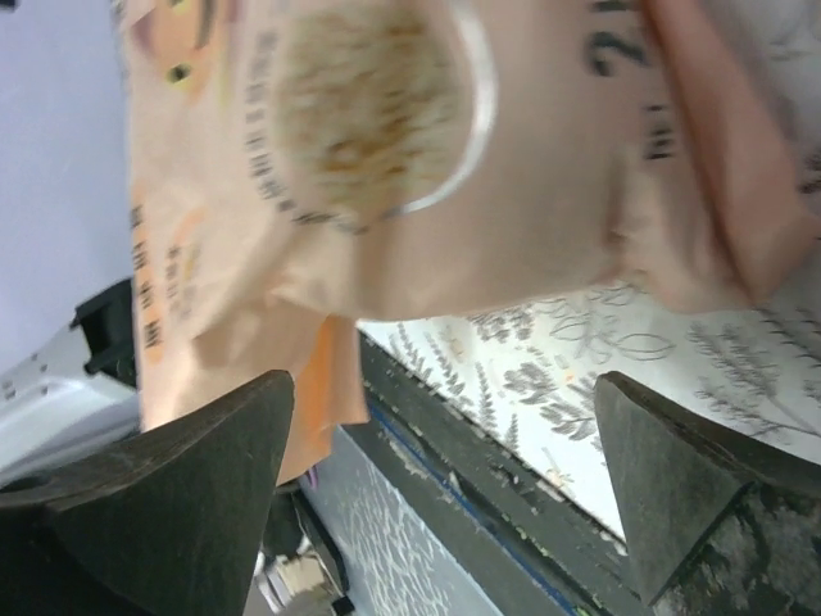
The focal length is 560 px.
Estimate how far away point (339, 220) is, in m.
0.113
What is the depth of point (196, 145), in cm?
14.5
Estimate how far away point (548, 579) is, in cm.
25.6
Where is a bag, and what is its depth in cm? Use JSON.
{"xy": [563, 205], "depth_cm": 11.2}
